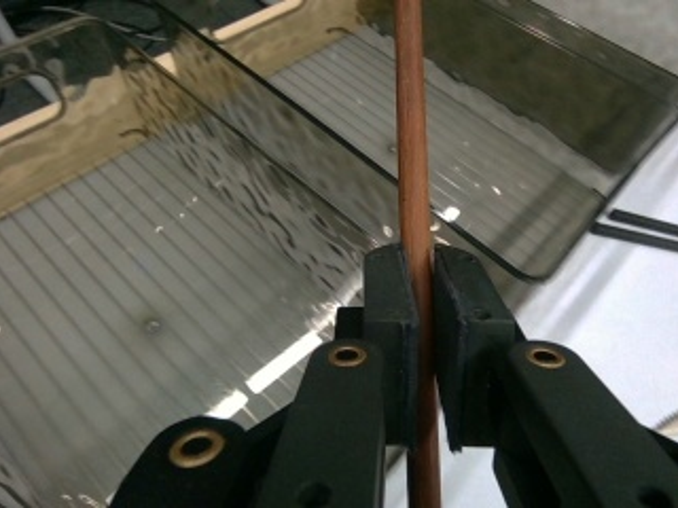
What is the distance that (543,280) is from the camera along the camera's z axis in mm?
171

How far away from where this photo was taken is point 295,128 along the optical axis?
22.7 cm

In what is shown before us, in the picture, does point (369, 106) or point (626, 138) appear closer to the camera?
point (626, 138)

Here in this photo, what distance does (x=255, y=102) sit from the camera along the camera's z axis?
0.792ft

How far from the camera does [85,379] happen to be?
224 mm

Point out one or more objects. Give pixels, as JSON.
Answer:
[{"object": "chopstick", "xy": [412, 159]}]

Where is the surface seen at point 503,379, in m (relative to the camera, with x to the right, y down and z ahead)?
(0.026, 0.020, 0.069)

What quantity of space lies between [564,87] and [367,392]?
0.288 metres

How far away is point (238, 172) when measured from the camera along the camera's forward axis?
0.780ft

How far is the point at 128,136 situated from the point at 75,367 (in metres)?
0.148

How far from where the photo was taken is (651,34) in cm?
35.7

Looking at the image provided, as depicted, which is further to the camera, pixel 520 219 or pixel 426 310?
pixel 520 219

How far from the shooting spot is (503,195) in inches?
11.43

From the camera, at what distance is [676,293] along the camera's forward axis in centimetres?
25.7

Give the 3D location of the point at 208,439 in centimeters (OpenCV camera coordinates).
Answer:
(-1.6, 2.4, 6.0)

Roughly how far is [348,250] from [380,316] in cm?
12.3

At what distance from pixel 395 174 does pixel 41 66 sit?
20.1 centimetres

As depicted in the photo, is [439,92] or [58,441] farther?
[439,92]
